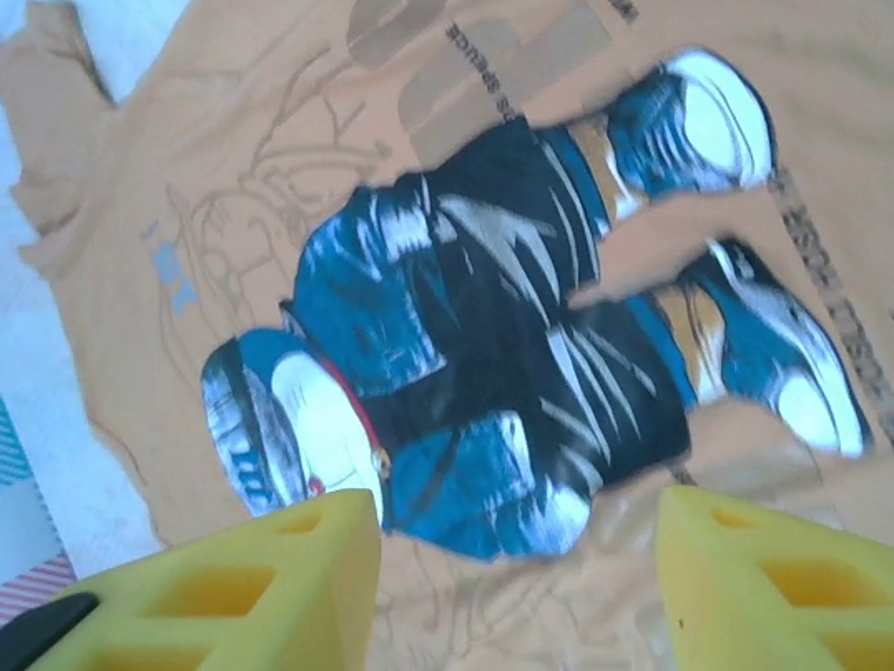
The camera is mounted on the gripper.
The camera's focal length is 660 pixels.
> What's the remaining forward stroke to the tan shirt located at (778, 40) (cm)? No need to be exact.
14 cm.
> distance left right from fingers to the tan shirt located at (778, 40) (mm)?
Right: 81 mm.
